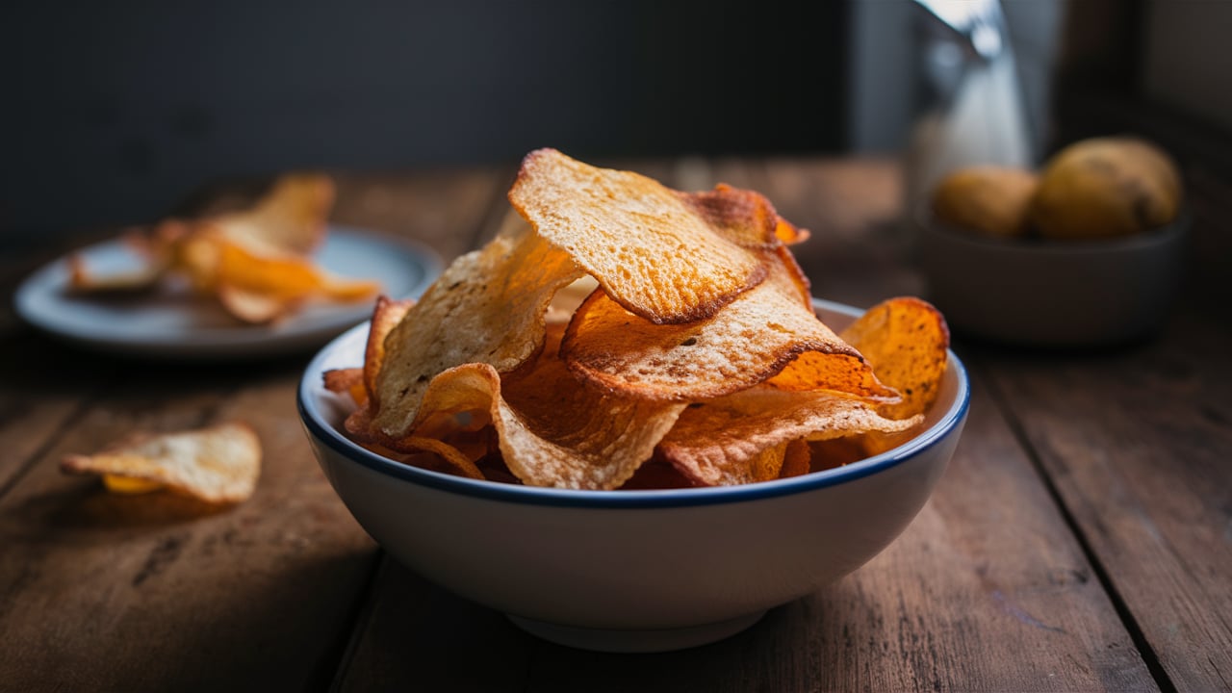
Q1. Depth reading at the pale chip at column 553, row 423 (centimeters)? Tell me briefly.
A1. It's about 42.1 centimetres away.

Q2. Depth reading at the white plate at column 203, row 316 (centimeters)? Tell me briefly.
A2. It's about 71.6 centimetres away.

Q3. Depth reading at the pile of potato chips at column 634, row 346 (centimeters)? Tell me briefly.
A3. It's about 41.8 centimetres away.

